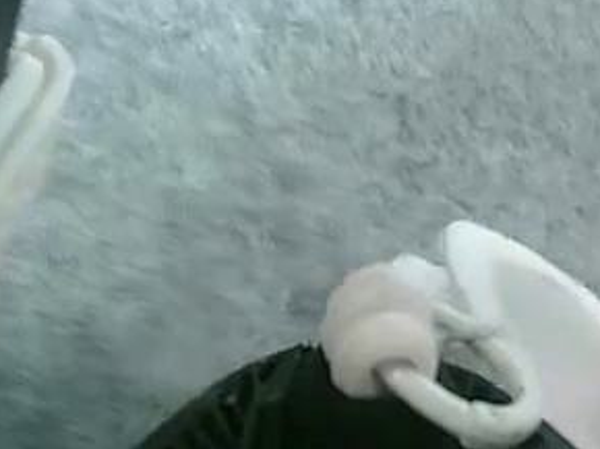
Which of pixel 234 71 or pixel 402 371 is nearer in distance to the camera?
pixel 402 371

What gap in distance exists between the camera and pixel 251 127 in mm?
277

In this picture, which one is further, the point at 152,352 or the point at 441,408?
the point at 152,352

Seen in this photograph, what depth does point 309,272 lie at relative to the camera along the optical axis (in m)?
0.261

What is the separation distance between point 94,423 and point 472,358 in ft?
0.407

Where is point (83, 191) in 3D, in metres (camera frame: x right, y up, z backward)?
(-0.055, 0.009, -0.249)

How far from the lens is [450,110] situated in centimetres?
31.0

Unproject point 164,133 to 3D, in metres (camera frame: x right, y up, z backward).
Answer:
(-0.037, 0.025, -0.266)

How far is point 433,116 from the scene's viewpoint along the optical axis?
306 millimetres

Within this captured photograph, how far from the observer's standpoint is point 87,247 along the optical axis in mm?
242

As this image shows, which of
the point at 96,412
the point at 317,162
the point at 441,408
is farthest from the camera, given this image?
the point at 317,162

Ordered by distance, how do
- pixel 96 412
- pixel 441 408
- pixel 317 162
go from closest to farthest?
1. pixel 441 408
2. pixel 96 412
3. pixel 317 162

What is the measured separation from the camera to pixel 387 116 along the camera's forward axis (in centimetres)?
29.8

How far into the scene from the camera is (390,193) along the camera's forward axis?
284mm

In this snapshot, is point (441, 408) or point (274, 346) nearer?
point (441, 408)

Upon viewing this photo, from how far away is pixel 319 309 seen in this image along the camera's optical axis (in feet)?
0.843

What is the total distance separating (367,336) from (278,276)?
145mm

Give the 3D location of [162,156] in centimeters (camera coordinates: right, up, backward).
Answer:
(-3.7, 1.9, -26.2)

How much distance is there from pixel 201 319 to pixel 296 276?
3.0cm

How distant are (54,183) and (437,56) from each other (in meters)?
0.139

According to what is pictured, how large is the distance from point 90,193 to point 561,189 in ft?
0.513

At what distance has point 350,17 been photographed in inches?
12.30

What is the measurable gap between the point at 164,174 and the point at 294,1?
0.083 meters
